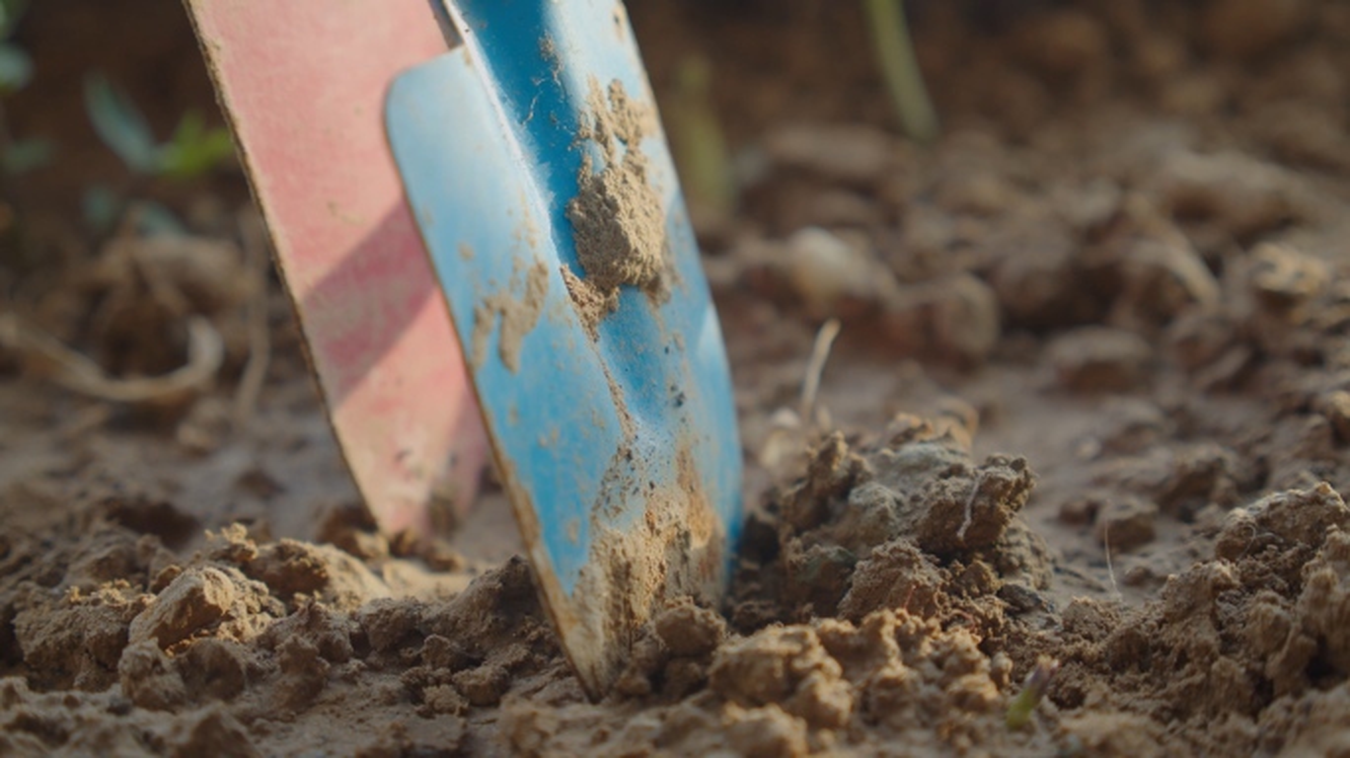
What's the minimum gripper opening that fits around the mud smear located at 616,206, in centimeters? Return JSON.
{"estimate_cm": 2.1}

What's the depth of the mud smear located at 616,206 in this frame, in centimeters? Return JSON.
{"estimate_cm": 40.5}

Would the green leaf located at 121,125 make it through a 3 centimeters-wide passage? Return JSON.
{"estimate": true}

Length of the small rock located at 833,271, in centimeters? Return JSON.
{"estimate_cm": 3.3}

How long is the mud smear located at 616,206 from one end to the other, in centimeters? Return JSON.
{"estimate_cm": 5.0}

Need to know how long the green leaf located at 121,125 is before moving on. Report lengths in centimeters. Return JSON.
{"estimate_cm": 3.6}

